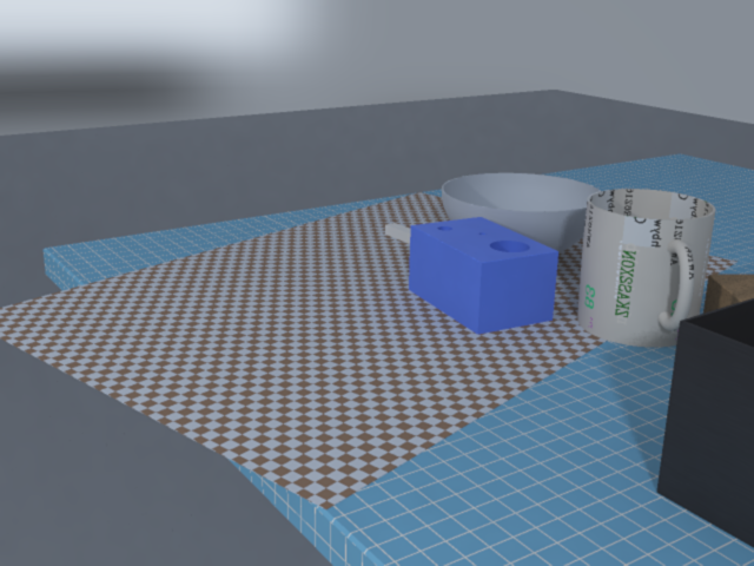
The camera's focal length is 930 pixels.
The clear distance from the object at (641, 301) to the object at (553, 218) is 6.8 centimeters.
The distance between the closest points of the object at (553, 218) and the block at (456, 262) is 1.0 centimeters.
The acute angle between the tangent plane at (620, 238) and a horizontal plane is 90 deg.
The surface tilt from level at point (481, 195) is 67 deg.
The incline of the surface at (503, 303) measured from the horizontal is 90 deg.
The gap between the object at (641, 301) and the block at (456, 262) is 1.9 centimeters.
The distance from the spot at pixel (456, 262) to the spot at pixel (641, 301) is 14.6 centimeters.
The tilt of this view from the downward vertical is 71 deg.
